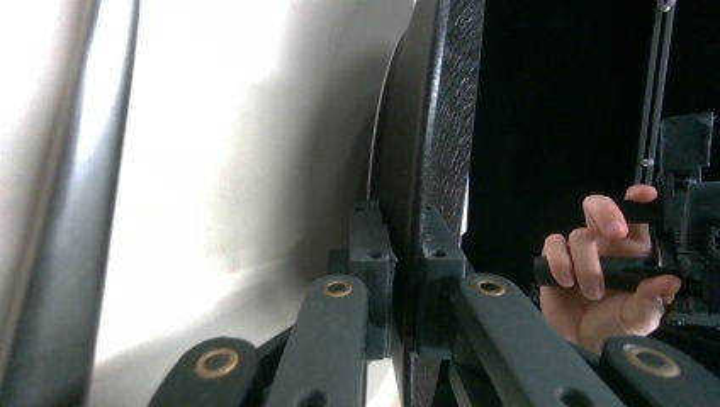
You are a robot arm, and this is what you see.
The camera sees the spot at pixel (140, 350) at a depth of 2.5 in.
Of the spot at pixel (77, 105) and the spot at pixel (372, 241), the more distant from the viewpoint is the spot at pixel (372, 241).
The depth of the spot at pixel (277, 226) is 3.9 in.
The image puts the spot at pixel (403, 202) at a depth of 3.5 in.
The spot at pixel (264, 144) lies at roughly 3.6 in from the camera.
